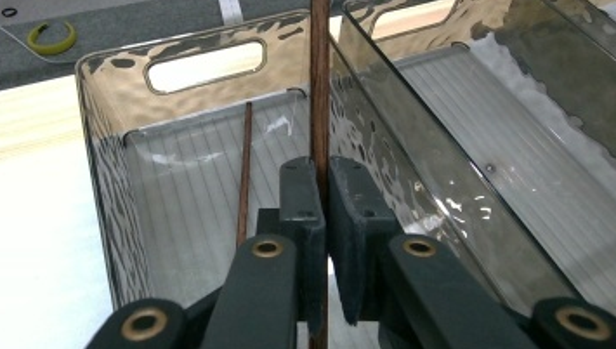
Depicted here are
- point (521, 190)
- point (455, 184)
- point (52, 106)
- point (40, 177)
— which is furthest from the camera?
point (52, 106)

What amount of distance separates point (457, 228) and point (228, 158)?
0.16 m

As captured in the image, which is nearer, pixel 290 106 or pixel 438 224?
pixel 438 224

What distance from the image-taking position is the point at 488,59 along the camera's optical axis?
0.35 meters

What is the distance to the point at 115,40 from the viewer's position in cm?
126.4

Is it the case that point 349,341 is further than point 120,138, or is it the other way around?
point 120,138

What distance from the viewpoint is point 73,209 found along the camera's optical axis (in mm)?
247

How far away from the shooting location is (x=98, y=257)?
0.761 ft

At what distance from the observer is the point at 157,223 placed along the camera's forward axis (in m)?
0.24

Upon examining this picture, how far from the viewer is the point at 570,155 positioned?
30.8 centimetres

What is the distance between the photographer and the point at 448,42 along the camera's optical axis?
359 millimetres

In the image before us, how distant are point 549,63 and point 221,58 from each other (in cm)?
25.6

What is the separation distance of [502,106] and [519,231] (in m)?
0.18

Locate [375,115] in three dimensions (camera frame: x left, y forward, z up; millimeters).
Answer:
(-38, 216, 34)

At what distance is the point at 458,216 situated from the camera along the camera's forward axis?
0.22m

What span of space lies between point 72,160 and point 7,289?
3.67 inches

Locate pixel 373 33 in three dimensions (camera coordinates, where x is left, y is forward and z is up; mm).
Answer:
(-53, 304, 115)

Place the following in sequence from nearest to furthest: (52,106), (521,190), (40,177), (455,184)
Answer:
1. (455,184)
2. (40,177)
3. (521,190)
4. (52,106)

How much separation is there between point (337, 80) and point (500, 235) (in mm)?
134

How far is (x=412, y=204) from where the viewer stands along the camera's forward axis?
21.0 cm

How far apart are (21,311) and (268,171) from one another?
0.17m

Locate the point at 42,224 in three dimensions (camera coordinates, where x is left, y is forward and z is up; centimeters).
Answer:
(17.6, 23.9, -3.3)
